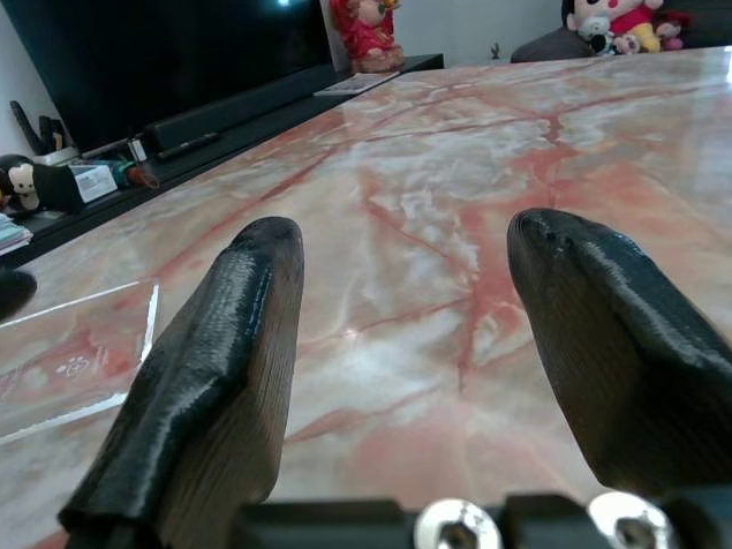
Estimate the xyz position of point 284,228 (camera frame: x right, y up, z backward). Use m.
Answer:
(-0.015, 0.008, -0.086)

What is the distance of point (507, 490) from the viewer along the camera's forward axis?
0.493 feet

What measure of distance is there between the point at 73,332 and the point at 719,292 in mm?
346

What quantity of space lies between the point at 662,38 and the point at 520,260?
191.1 cm

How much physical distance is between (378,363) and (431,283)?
0.064m

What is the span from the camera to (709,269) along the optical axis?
22.5cm

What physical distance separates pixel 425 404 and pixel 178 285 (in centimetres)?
19.9

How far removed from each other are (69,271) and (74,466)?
224mm

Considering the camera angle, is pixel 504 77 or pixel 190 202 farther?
pixel 504 77

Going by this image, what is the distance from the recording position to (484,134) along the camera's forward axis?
1.468ft

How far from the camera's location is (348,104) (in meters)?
0.687

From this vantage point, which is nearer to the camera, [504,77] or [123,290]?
[123,290]

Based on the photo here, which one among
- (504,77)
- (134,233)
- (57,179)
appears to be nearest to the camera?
(134,233)

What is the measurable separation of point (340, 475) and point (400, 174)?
28.5 centimetres

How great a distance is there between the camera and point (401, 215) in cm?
33.4

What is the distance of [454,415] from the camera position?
0.179 metres

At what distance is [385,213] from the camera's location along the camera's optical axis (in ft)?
1.118

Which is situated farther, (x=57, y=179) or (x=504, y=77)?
(x=57, y=179)

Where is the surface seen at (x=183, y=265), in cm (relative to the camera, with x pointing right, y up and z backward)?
(-13.0, 0.6, -33.4)

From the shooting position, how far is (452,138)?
45.6 cm

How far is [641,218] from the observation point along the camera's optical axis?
0.273 metres

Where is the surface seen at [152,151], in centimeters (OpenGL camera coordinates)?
(-56.7, 32.6, -124.0)

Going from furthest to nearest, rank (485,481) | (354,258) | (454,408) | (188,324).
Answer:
(354,258), (454,408), (485,481), (188,324)
